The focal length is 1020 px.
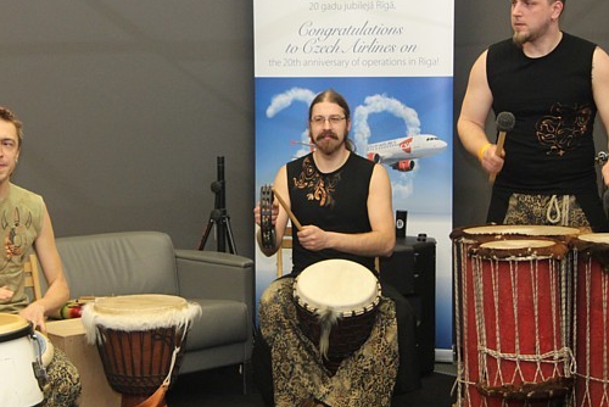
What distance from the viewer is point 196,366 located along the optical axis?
449 cm

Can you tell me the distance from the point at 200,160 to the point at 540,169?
8.68 feet

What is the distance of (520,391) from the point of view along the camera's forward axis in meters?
3.08

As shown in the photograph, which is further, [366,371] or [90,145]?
[90,145]

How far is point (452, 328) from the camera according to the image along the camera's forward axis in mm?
5410

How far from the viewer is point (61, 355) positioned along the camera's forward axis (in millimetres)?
3202

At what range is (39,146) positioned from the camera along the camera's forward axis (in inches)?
203

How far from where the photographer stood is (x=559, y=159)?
3498 millimetres

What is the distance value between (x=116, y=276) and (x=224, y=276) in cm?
52

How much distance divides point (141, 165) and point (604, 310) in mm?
3080

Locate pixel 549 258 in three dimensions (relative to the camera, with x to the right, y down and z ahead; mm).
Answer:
(728, 165, 3060)

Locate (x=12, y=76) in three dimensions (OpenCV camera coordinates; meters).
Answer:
(-1.46, -0.64, 5.02)

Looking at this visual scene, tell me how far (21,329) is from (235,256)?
2.20 metres

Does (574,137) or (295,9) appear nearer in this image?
(574,137)

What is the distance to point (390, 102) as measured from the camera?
212 inches

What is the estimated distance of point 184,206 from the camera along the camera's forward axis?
5733 millimetres

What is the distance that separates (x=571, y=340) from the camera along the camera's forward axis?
10.4ft

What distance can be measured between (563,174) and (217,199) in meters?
2.30

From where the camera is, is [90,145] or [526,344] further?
[90,145]

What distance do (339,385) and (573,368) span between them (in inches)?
39.7

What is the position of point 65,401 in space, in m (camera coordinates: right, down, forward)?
(-0.73, 0.61, 3.09)

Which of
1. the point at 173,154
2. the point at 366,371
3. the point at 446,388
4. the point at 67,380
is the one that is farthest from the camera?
the point at 173,154

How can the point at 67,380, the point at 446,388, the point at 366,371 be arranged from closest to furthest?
the point at 67,380 < the point at 366,371 < the point at 446,388
